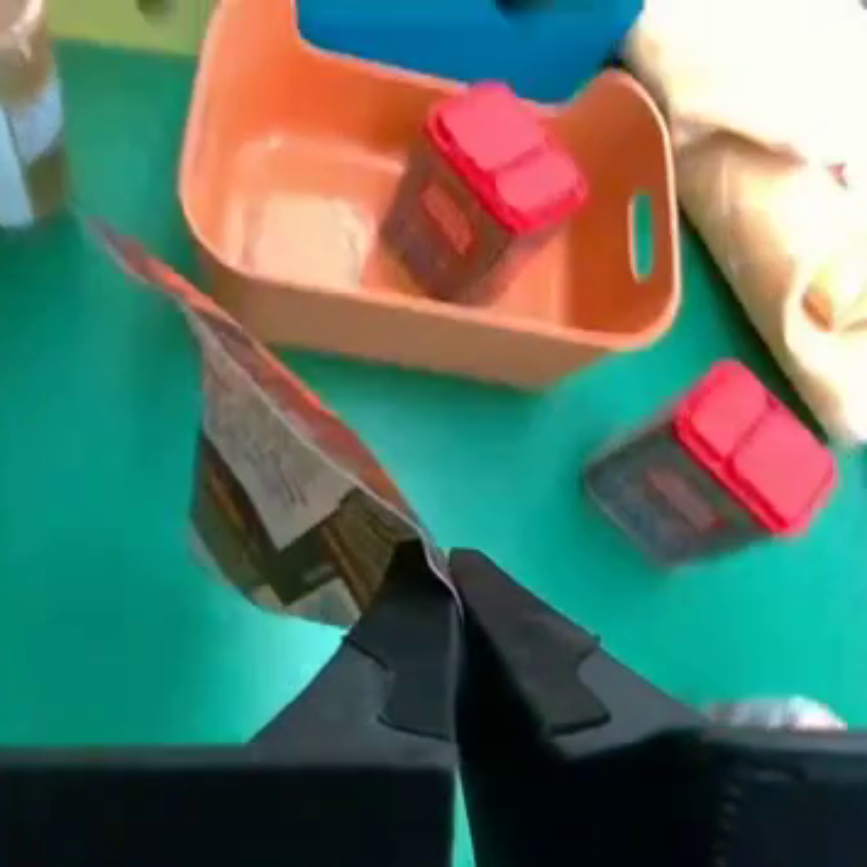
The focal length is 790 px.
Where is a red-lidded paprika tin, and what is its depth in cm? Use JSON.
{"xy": [714, 479], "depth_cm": 30.8}
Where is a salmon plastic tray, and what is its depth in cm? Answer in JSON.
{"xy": [306, 113], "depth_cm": 38.7}
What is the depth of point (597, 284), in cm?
38.1
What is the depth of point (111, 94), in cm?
38.8
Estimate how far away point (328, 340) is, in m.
0.343
